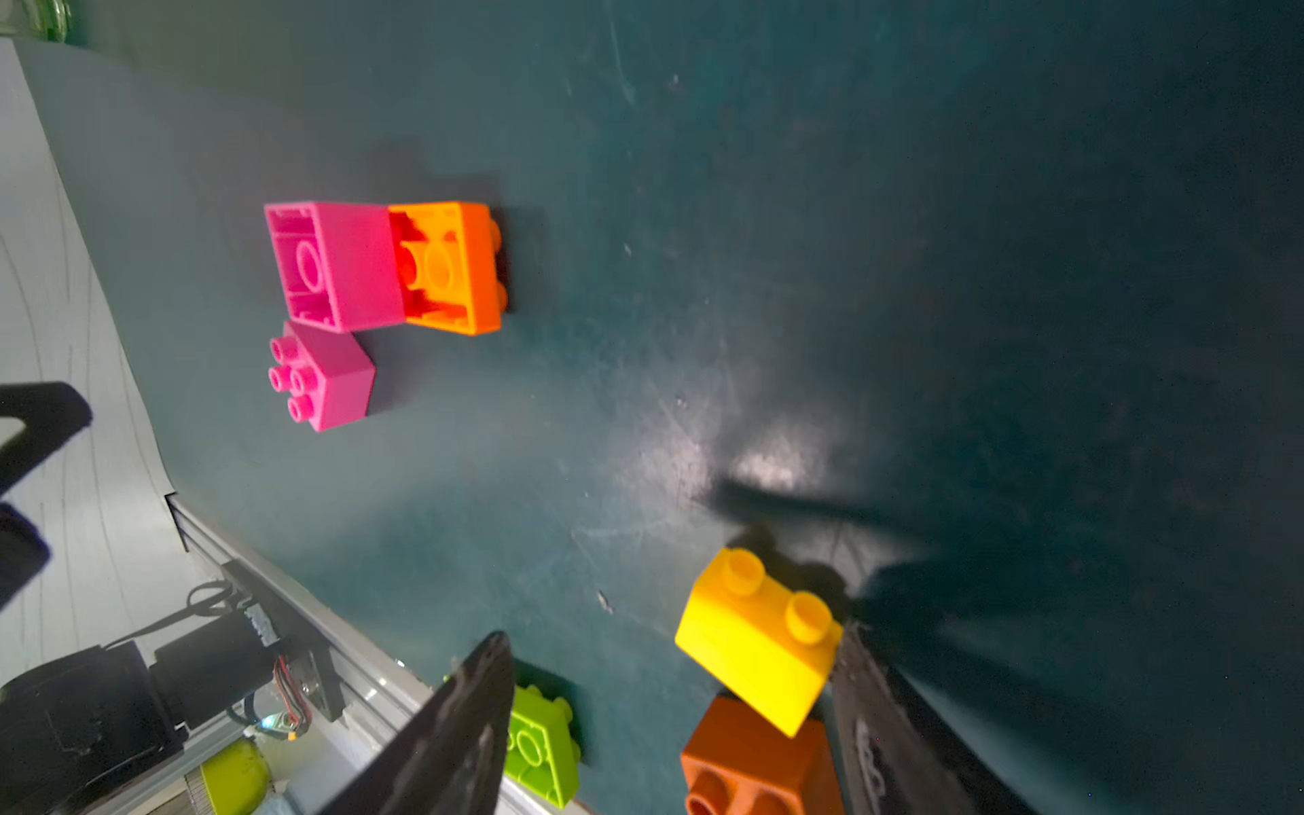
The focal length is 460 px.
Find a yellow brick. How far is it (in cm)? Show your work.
Location: (763, 635)
Endpoints: (726, 685), (792, 592)
Apparent size = √((792 - 726)² + (685 - 592)²) = 114 px
True size ≈ 2.5 cm
Distance from the camera = focal length · true size / apparent size = 460 · 2.5 / 114 = 10.1 cm
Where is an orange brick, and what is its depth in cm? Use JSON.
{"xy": [754, 771], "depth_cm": 10.5}
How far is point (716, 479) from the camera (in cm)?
11.4
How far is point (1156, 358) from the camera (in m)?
0.07
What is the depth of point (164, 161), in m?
0.28
